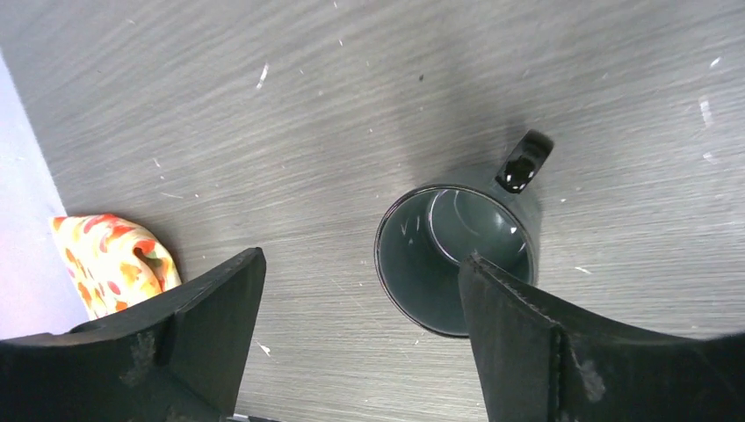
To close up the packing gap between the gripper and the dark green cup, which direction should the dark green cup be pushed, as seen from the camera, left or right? left
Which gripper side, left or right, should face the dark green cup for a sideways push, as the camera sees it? right
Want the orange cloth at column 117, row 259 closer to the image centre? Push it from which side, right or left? left
